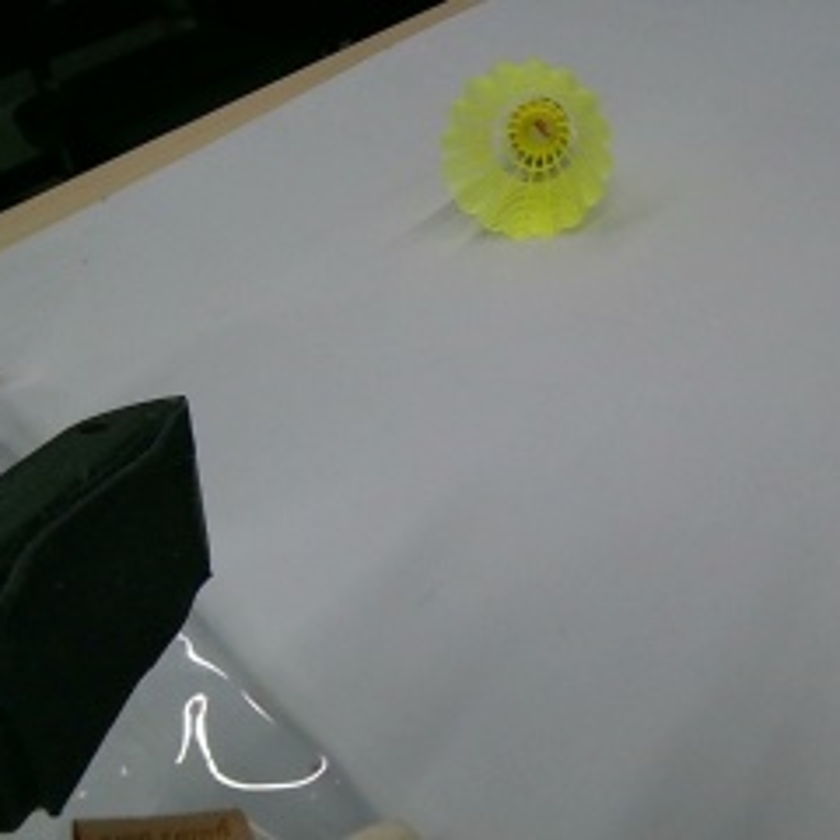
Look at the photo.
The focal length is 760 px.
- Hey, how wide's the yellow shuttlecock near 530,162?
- To grasp the yellow shuttlecock near 530,162, the gripper must open about 6.1 cm.
